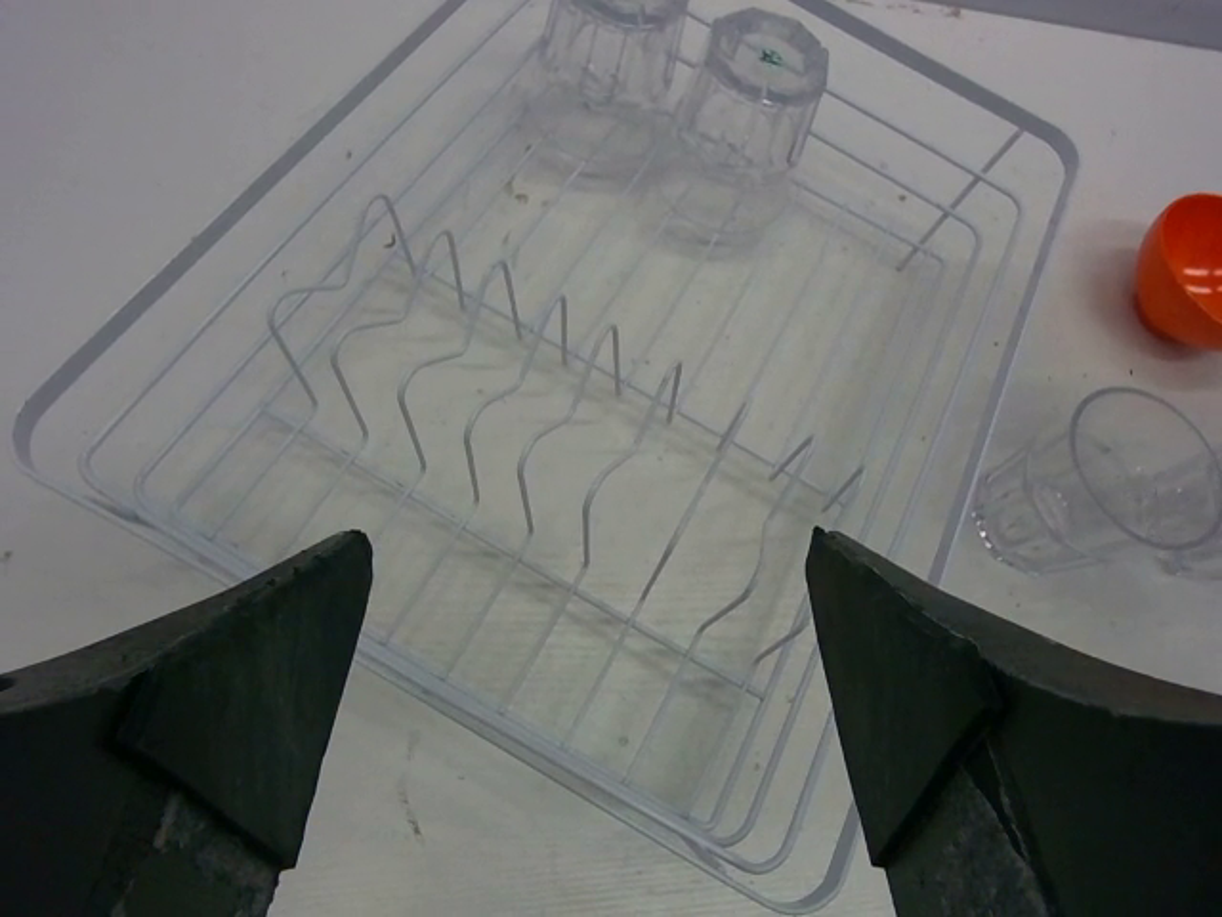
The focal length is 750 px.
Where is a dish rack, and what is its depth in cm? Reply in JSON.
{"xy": [587, 421], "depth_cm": 40.0}
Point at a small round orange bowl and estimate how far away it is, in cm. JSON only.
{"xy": [1180, 249], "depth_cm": 49.1}
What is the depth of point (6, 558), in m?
0.323
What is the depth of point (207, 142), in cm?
42.0
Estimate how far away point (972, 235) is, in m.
0.507
